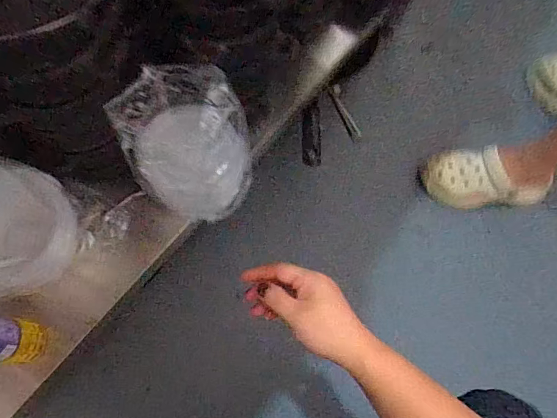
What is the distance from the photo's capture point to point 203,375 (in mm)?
770

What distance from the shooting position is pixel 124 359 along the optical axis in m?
0.725

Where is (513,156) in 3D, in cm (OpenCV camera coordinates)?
(48.7, -10.9, 89.8)

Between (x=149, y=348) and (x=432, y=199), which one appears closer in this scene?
(x=149, y=348)

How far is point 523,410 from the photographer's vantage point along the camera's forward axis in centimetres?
44.3

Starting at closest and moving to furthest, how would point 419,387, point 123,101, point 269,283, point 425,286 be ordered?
point 419,387 < point 269,283 < point 123,101 < point 425,286

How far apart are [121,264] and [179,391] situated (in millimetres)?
266

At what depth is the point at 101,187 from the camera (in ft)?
1.967

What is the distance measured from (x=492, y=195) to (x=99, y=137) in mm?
738

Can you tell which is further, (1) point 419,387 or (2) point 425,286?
(2) point 425,286

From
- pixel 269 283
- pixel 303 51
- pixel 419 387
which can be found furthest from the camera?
pixel 303 51

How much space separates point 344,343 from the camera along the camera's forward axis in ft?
1.170

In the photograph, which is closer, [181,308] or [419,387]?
[419,387]

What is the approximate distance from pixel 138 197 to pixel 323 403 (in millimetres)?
493

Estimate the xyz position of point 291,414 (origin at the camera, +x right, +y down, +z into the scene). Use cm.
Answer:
(2.2, 37.6, 75.6)

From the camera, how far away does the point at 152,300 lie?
76.4cm

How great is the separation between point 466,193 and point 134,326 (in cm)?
70.1

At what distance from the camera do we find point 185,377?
76.0 centimetres

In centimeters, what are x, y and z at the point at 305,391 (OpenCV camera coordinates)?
(4.9, 33.8, 76.9)

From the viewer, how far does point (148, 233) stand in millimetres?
646

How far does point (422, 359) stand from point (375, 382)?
531 millimetres

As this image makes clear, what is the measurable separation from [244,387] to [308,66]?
60.8 centimetres

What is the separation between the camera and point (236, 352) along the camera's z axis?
0.791 meters
